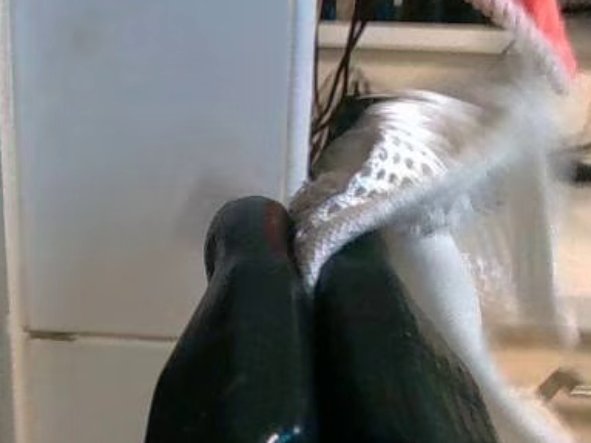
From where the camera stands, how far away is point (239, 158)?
0.913 feet

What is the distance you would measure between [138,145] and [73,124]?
0.029 metres

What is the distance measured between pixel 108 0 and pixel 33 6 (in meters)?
0.031

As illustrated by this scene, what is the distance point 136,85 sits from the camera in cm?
26.3

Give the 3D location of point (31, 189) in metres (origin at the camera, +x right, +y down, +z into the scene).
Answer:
(-0.116, -0.014, 0.267)

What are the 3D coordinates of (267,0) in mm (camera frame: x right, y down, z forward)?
(-12, -93, 259)

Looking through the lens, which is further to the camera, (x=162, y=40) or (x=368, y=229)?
(x=162, y=40)

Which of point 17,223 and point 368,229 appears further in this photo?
point 17,223

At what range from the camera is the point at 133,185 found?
0.909ft

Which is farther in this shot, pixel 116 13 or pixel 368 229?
pixel 116 13

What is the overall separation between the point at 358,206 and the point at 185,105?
197 millimetres

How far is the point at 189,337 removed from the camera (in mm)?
67

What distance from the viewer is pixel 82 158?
26.9cm

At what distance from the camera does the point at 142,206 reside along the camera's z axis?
0.280 metres

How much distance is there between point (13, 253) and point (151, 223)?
0.062 meters

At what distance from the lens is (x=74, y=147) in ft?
0.876

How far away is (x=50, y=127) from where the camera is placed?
0.262m

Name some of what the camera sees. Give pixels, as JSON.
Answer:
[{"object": "white fabric", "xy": [408, 159]}]
